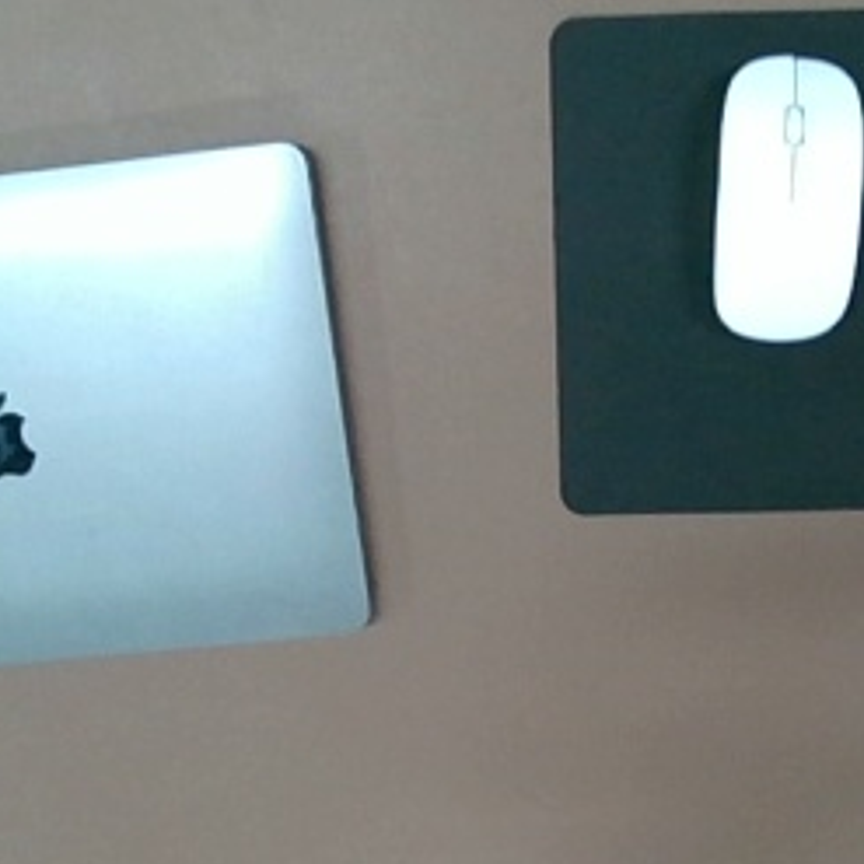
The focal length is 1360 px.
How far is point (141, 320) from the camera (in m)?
0.576
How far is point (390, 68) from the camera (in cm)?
55.8
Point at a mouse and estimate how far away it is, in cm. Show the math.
Position in the image: (788, 176)
Edge pixels: (788, 54), (788, 341)
Span in pixels = 341 - 54 = 287 px
Physical span ~ 11.4 cm
Depth = focal length * physical span / span in pixels = 1360 * 11.4 / 287 = 54.0 cm
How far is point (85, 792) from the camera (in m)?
0.637
